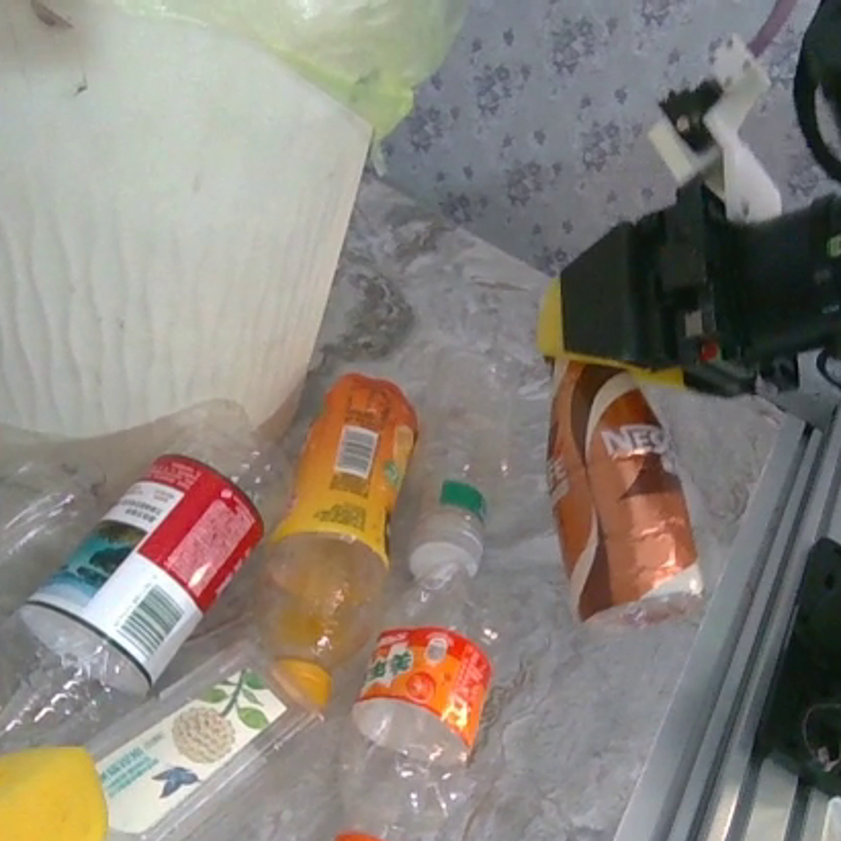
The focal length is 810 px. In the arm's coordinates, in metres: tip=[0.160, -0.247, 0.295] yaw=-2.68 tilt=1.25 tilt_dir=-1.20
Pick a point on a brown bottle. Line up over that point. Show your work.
Brown bottle: at (627, 512)
Going straight down, the gripper lands: below the picture
Gap right in the picture ≈ 0.093 m
Gap up in the picture ≈ 0.191 m
Picture right, in the arm's axes = (cos(yaw), sin(yaw)) = (cos(-2.68), sin(-2.68)) = (-0.895, -0.445)
Picture up, in the arm's axes = (-sin(yaw), cos(yaw)) = (0.445, -0.895)
Move = gap right × picture right + gap up × picture up = 0.093 × (-0.895, -0.445) + 0.191 × (0.445, -0.895) = (0.002, -0.212) m
Goal = tip + move = (0.160, -0.247) + (0.002, -0.212) = (0.162, -0.459) m
Length of the move = √(0.002² + (-0.212)²) = 0.212 m
Lined up already (within 0.02 m)? 0.212 ≥ 0.02, so no
